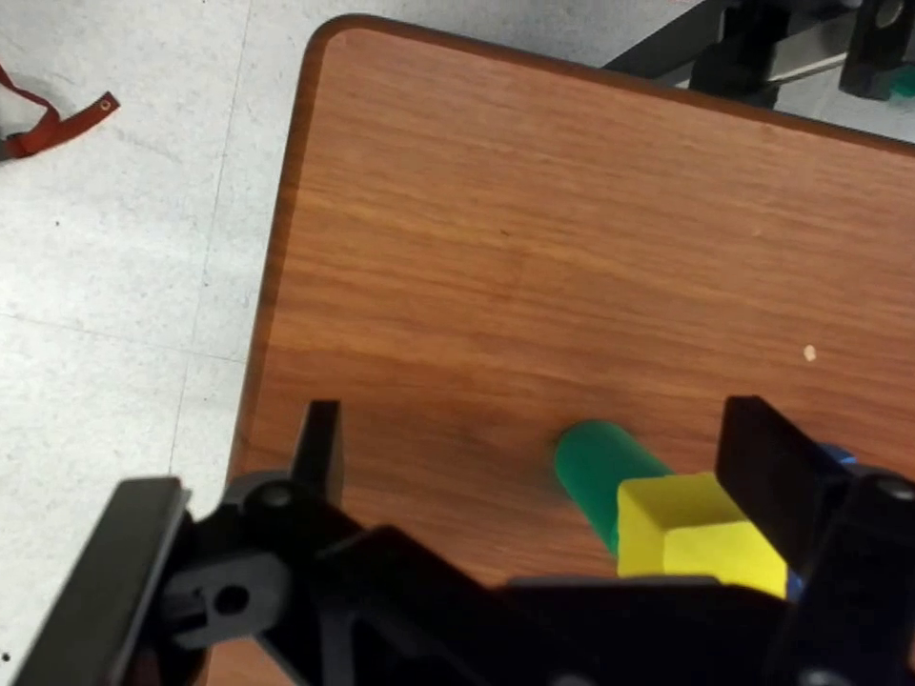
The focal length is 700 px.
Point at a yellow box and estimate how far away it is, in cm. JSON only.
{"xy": [689, 534], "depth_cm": 14.7}
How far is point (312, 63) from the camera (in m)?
0.225
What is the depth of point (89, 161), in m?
0.946
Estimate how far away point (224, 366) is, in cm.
100.6
